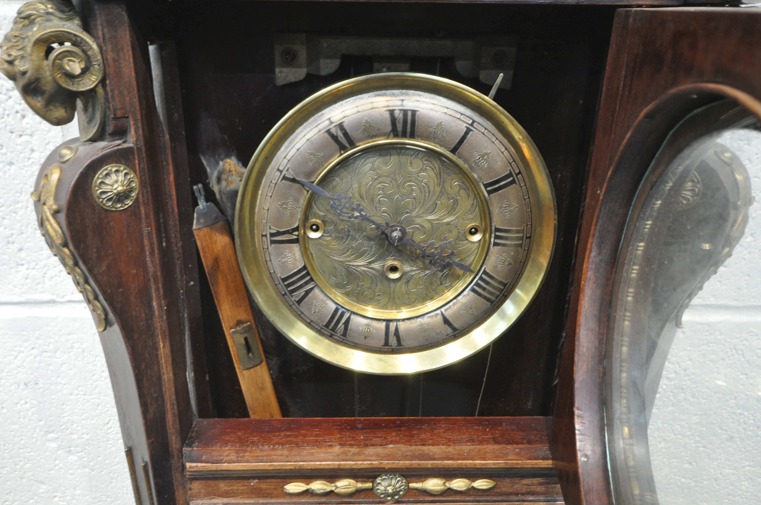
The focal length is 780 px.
The brass bezel ring at (418, 357) and the metal bracket at (334, 47) sit about 0.21 meters from each other.
The camera is separated from the brass clock dial at (395, 224) by 0.50 meters.
The depth of the brass leaf ornament at (389, 486) is 0.50 meters.
The range from the camera to pixel (363, 113) is 0.48 meters.
